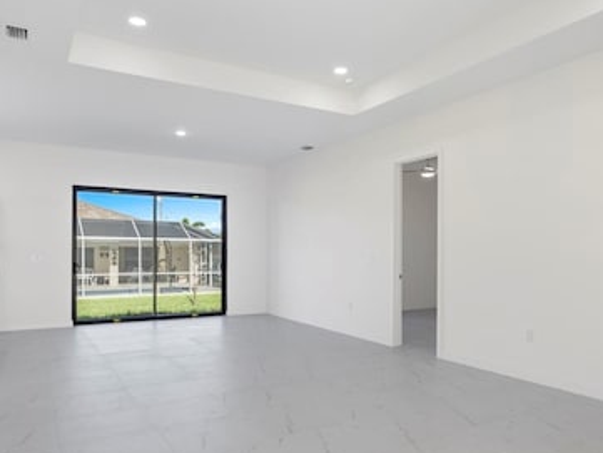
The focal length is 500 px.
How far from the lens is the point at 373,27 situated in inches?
172

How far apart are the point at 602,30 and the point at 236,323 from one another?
261 inches

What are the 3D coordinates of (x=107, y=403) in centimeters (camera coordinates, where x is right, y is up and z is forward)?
(-154, -143, 408)

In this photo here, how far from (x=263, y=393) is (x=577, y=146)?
11.3 ft

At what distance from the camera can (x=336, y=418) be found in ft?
11.7

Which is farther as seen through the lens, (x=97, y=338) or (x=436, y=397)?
(x=97, y=338)

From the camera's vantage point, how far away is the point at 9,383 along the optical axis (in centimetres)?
472

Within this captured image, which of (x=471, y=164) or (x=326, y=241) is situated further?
(x=326, y=241)

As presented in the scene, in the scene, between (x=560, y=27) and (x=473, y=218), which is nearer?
(x=560, y=27)

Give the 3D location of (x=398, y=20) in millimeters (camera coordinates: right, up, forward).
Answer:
(827, 1707, 4228)

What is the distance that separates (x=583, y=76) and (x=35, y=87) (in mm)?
5191

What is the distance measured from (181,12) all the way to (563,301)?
405cm

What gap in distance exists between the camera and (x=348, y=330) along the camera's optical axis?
23.7ft

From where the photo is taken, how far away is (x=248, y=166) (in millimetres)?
9834

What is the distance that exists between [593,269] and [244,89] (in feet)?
12.6

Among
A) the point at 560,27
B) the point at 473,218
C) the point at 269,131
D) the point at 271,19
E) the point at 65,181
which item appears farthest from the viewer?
the point at 65,181

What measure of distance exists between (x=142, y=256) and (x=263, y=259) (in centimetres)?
220

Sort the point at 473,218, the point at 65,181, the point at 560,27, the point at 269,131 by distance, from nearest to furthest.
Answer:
the point at 560,27
the point at 473,218
the point at 269,131
the point at 65,181

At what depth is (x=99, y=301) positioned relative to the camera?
371 inches

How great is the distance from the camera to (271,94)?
220 inches

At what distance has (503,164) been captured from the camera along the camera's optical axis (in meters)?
4.83

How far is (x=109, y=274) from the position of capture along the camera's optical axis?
9.30 metres

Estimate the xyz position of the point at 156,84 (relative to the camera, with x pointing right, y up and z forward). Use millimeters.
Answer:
(-1402, 1379, 5156)
